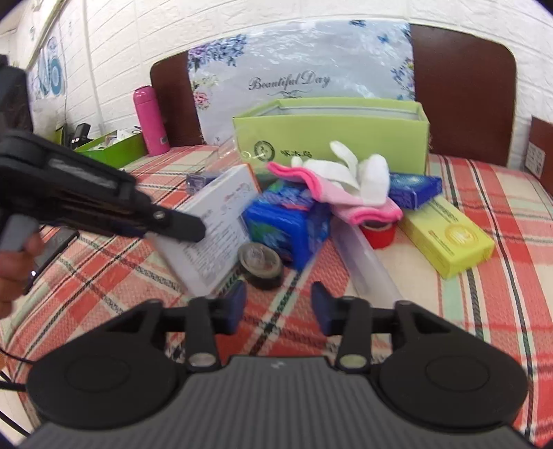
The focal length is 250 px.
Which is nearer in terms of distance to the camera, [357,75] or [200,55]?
[357,75]

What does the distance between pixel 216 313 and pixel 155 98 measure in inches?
26.48

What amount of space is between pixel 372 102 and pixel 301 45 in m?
0.171

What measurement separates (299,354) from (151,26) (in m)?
0.806

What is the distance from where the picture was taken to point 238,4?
0.400 metres

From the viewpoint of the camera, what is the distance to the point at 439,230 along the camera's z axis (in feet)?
0.675

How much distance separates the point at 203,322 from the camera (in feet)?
0.245

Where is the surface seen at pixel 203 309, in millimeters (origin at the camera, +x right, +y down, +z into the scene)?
(-25, 30, 83)

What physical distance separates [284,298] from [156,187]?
13.28 inches

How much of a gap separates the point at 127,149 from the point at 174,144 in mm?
138

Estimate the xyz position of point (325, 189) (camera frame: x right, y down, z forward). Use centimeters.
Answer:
(3.6, -2.6, 19.1)

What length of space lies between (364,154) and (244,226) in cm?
18.9

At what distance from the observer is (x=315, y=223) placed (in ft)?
0.688

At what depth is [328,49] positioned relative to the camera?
383mm

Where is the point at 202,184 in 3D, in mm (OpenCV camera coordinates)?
(-72, -37, 237)

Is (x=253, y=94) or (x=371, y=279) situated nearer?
(x=371, y=279)

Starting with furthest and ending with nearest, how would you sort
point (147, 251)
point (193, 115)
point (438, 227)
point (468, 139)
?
point (193, 115) → point (468, 139) → point (147, 251) → point (438, 227)

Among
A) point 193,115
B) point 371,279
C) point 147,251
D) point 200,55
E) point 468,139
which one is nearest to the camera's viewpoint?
point 371,279

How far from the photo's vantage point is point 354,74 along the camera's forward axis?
39.3 centimetres

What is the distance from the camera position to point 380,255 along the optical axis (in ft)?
0.719

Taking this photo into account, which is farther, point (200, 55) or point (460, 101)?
point (200, 55)

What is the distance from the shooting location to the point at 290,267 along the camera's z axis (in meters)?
0.218

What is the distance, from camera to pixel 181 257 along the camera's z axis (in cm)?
16.7
